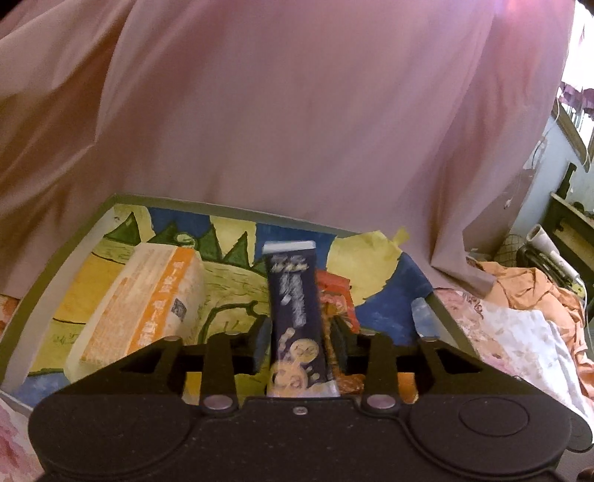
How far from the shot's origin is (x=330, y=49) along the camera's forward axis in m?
0.26

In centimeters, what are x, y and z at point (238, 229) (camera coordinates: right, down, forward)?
(-7.0, -3.1, 31.2)

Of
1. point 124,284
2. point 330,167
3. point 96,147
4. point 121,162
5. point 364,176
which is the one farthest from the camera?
point 364,176

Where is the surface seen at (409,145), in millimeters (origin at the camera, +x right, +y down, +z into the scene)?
(166, -166, 371)

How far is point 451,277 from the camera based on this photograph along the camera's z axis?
50.2cm

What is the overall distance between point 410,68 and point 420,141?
0.427ft

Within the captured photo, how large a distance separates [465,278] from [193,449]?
0.56 meters

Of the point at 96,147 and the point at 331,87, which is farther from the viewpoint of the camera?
the point at 331,87

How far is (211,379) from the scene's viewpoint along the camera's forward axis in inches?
2.66

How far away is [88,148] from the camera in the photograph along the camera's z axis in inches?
7.02

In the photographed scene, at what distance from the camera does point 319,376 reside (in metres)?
0.13

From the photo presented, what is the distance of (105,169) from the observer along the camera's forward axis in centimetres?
24.9

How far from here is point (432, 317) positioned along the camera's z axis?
25.1 centimetres

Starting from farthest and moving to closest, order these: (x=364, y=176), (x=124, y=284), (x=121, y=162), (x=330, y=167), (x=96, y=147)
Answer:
(x=364, y=176) > (x=330, y=167) > (x=121, y=162) > (x=96, y=147) > (x=124, y=284)

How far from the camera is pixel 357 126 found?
313 millimetres

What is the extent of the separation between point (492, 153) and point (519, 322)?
0.34 m

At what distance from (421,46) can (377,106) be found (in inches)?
4.41

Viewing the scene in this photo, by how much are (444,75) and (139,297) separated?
0.44 metres

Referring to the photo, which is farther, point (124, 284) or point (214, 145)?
point (214, 145)

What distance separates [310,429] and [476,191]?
55.5 centimetres

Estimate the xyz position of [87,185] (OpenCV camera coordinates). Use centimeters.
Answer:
(-24.3, -8.1, 24.3)

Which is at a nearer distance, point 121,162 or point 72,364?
point 72,364

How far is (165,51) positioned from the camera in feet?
0.71
